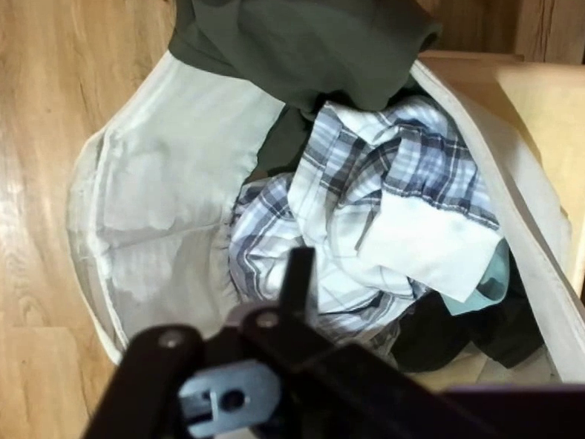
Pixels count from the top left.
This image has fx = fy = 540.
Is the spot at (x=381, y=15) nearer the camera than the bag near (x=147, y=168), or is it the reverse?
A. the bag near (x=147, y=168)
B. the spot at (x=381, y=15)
B

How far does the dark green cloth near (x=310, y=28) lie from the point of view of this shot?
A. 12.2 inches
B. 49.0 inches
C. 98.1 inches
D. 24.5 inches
A

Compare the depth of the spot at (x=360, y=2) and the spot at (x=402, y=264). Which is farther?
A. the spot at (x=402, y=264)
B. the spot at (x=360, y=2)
A

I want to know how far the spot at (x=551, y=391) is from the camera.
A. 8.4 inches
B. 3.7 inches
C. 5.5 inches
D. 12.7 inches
B

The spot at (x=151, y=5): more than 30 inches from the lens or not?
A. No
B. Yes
B

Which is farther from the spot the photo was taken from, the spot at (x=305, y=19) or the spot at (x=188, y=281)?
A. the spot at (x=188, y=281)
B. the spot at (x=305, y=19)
A

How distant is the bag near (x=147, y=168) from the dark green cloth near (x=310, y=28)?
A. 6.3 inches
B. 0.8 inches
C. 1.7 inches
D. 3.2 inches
A

